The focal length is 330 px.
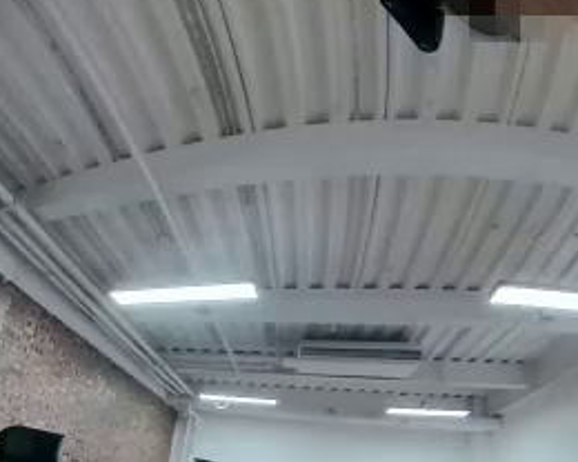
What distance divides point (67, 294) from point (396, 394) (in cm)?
472.6

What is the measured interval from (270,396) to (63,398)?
3.185m

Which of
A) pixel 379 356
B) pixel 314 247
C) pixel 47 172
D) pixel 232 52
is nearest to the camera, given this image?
pixel 232 52

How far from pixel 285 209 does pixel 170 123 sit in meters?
0.999

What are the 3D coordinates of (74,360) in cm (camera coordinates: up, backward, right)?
(-126.4, -279.9, -214.6)

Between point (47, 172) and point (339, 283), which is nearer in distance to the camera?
point (47, 172)

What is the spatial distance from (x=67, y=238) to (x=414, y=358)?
12.360 feet

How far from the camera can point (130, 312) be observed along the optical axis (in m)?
3.394

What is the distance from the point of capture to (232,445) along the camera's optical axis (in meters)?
4.525

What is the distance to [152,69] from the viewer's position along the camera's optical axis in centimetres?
174.2

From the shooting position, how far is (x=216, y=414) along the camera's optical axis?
4.862 m

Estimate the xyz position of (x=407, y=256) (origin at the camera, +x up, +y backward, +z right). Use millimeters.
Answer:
(-172, -2973, 962)

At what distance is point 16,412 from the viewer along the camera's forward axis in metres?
1.837

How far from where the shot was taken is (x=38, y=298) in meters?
2.403

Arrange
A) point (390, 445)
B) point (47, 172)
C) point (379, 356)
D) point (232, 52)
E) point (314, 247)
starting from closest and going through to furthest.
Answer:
1. point (232, 52)
2. point (47, 172)
3. point (314, 247)
4. point (379, 356)
5. point (390, 445)

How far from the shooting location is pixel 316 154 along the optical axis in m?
1.951

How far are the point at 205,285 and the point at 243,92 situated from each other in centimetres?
120.6

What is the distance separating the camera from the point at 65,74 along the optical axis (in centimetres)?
164.4

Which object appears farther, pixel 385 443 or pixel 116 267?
pixel 385 443

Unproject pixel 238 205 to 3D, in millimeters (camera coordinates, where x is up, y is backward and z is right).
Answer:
(187, -2525, -345)

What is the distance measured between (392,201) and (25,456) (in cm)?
256.4

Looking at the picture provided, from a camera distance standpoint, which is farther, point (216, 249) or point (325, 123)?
point (216, 249)

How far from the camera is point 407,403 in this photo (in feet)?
16.091
